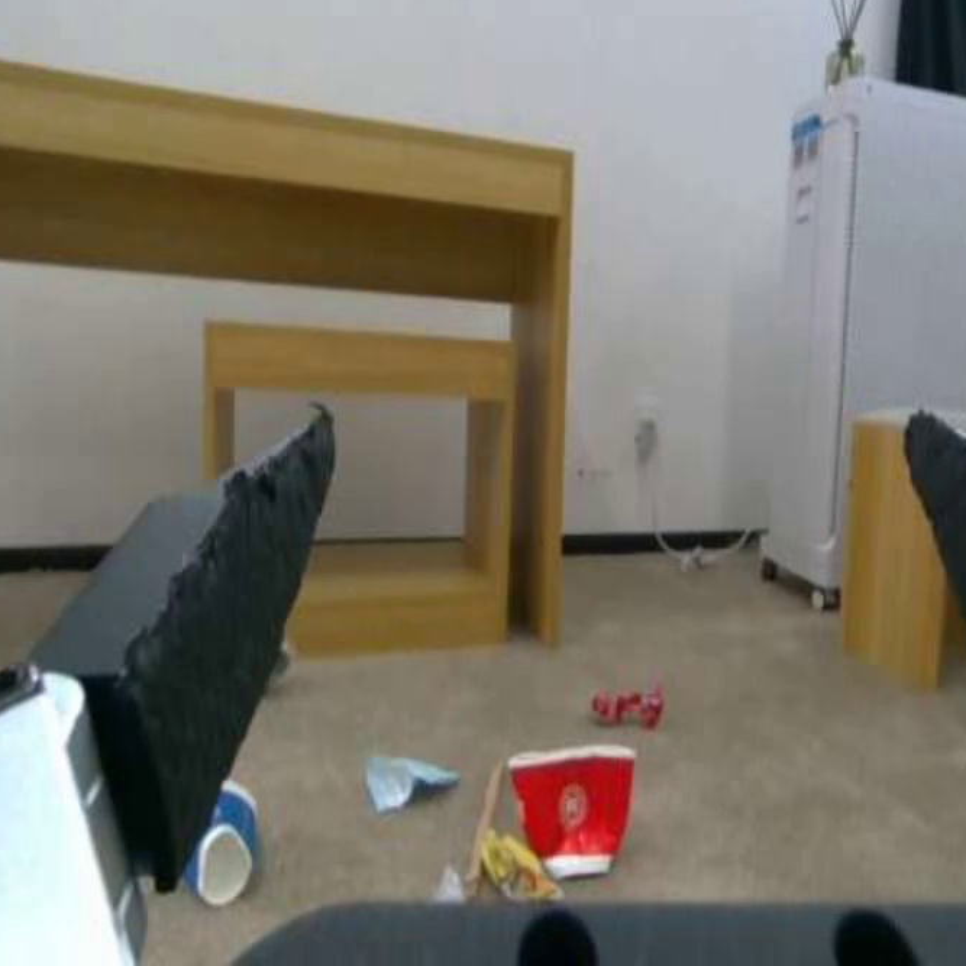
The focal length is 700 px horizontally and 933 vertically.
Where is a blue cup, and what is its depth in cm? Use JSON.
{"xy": [219, 869], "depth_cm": 75.2}
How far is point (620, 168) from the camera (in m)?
2.17
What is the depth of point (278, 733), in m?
1.08
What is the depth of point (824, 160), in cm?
182.0
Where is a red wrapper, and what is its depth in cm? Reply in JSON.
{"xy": [572, 790], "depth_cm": 85.0}
